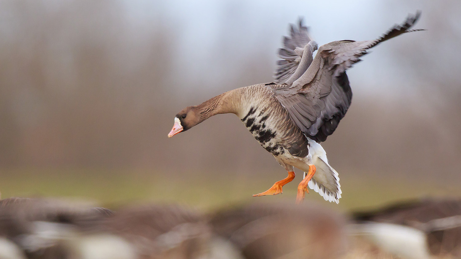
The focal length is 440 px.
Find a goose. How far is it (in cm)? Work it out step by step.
Location: (297, 106)
Edges: (254, 195), (418, 11)
Size in pixels = sqrt((418 - 254)^2 + (195 - 11)^2) = 246 px
Physical size: about 73.0 cm
Distance = focal length * physical size / size in pixels = 440 * 73.0 / 246 = 130.6 cm
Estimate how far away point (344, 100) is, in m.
1.302
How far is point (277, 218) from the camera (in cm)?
83.4
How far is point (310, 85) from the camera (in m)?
1.296
